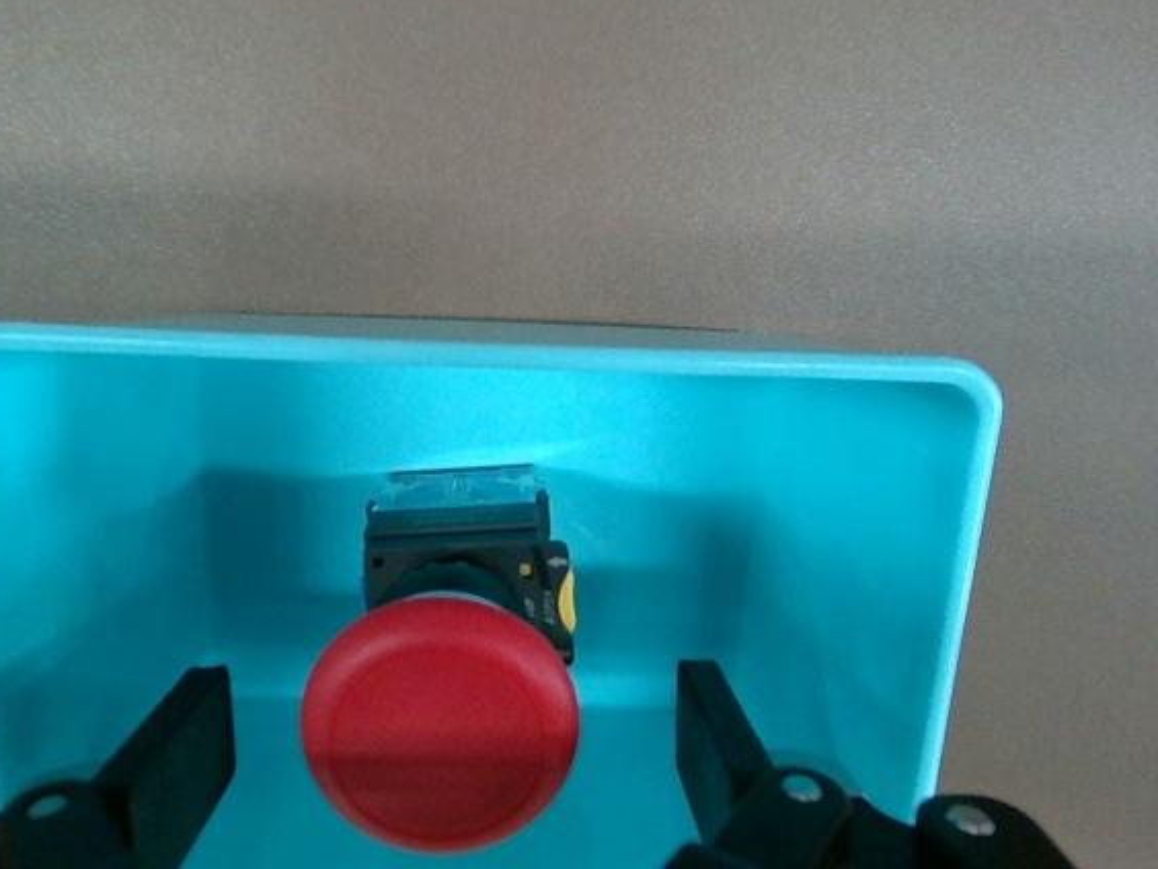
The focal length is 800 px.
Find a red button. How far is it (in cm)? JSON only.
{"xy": [440, 713], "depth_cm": 10.4}
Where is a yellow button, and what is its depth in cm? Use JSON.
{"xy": [567, 586], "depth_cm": 14.4}
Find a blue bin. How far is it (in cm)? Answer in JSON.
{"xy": [768, 504], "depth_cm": 17.3}
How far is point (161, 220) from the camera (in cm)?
16.6
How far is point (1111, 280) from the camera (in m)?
0.172
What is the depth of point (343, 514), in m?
0.181
